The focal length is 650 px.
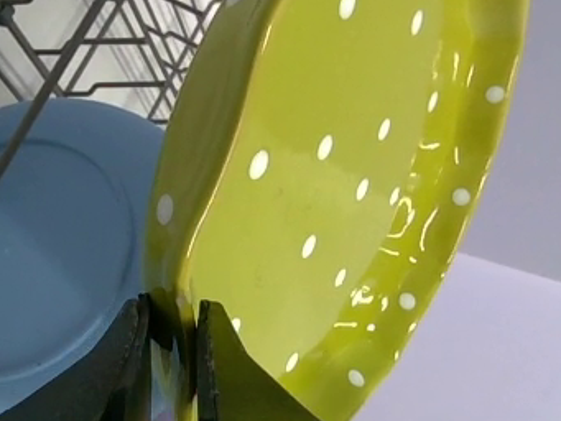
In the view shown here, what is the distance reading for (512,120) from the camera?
28.54 inches

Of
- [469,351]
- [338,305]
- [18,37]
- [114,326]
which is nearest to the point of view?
[114,326]

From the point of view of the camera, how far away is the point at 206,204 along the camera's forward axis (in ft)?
0.401

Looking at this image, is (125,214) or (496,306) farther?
(496,306)

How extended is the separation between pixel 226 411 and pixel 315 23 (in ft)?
0.346

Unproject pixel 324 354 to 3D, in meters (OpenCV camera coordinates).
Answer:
(0.016, 0.054, 0.245)

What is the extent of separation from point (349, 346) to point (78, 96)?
332mm

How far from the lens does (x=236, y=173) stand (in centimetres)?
15.5

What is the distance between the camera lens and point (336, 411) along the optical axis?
23.9 centimetres

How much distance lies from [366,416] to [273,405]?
0.958 m

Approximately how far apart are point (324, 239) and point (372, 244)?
45 millimetres

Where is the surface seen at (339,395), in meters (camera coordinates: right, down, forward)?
(0.022, 0.070, 0.244)

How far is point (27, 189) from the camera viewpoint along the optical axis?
294mm

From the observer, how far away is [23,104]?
1.082 feet

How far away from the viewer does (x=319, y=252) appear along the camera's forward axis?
0.213 m

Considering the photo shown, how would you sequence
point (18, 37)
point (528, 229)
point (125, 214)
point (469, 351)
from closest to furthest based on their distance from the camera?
point (125, 214), point (18, 37), point (528, 229), point (469, 351)

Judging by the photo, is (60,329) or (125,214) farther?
(125,214)

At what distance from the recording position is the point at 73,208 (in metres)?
0.290

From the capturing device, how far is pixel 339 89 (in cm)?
18.1

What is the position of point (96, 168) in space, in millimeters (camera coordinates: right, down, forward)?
(-87, -20, 298)

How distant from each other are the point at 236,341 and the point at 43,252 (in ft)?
0.634

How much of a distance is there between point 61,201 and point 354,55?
0.555 feet

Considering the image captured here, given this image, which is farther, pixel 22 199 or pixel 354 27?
pixel 22 199
